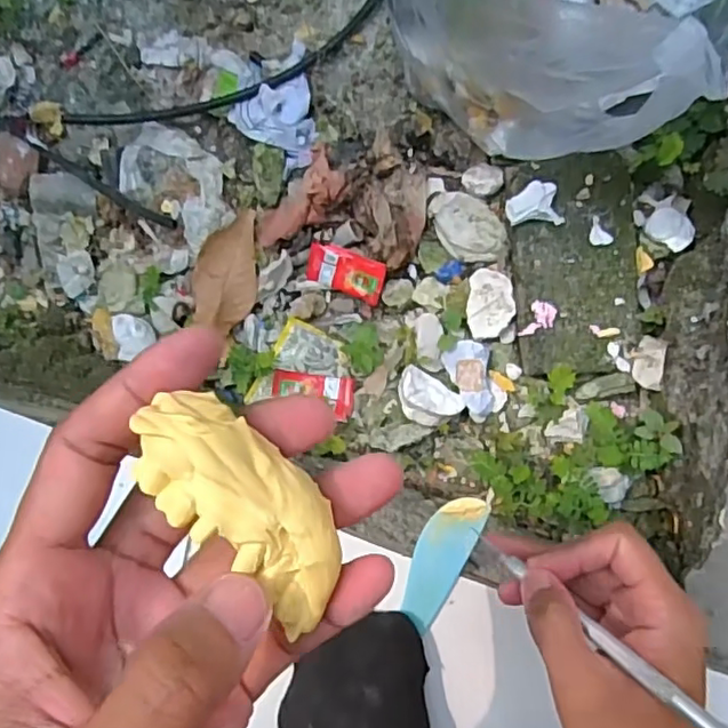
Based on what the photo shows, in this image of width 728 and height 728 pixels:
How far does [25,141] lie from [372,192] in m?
0.315

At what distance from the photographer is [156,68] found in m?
0.601

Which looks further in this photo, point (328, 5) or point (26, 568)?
point (328, 5)

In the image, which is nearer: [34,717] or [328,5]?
[34,717]

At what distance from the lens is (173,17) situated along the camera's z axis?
606 millimetres

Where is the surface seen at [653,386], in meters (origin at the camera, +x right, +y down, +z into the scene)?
(0.201, 0.016, 0.479)

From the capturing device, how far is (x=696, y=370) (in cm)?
44.0

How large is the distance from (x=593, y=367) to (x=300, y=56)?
0.347 m

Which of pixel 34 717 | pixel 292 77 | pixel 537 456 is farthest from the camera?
pixel 292 77

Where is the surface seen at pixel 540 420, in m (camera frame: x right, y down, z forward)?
(0.130, 0.042, 0.510)

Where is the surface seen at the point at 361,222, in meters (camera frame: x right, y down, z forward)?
(-0.002, -0.111, 0.546)

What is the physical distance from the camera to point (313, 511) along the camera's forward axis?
0.158 metres

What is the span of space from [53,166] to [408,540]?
1.481 feet

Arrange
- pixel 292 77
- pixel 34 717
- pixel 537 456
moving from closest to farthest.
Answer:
pixel 34 717 → pixel 537 456 → pixel 292 77

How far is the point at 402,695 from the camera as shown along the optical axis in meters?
0.388

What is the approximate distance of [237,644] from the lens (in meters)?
0.146

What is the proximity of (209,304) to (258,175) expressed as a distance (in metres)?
0.112

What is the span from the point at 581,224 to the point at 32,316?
1.530 feet

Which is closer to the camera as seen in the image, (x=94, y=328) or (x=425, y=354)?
(x=425, y=354)

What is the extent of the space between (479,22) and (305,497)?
1.158 feet

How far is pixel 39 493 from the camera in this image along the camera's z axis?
0.539 ft

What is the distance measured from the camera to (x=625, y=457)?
0.453 meters

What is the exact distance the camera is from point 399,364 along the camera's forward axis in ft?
1.772
